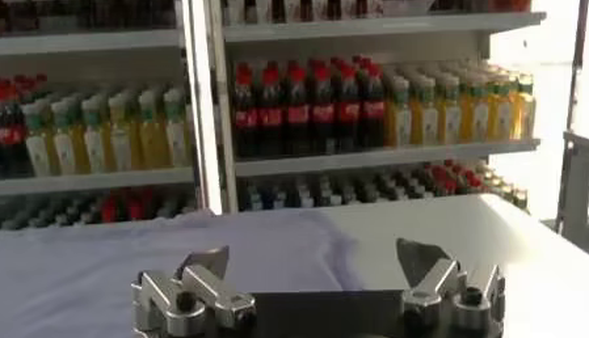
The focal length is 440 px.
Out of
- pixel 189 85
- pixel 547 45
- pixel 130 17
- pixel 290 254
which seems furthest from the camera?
pixel 547 45

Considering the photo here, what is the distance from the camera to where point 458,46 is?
4.952 ft

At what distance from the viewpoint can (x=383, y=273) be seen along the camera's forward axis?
1.603 ft

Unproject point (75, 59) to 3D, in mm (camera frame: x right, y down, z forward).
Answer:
(-710, -355, 1412)

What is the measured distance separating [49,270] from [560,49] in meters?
1.984

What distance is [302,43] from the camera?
1448mm

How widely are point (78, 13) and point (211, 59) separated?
1.205 feet

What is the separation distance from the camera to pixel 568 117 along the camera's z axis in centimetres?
113.7

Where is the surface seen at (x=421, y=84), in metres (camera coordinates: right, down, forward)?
(0.350, -0.233, 1.183)

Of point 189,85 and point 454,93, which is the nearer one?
point 189,85

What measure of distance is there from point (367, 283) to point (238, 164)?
2.476 ft

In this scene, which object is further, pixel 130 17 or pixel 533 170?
pixel 533 170

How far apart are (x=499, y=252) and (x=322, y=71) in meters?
0.785

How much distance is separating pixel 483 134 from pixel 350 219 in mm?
771

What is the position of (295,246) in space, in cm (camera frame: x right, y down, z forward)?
(0.2, 10.0, 56.1)

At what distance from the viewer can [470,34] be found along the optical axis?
1501mm

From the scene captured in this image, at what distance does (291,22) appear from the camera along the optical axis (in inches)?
44.73

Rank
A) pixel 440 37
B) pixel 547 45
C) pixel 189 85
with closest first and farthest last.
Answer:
pixel 189 85, pixel 440 37, pixel 547 45

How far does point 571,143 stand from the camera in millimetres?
1080

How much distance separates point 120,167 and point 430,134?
2.820 ft

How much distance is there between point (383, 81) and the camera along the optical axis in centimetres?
124.8

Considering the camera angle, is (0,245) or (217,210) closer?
(0,245)

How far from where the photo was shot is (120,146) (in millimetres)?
1162
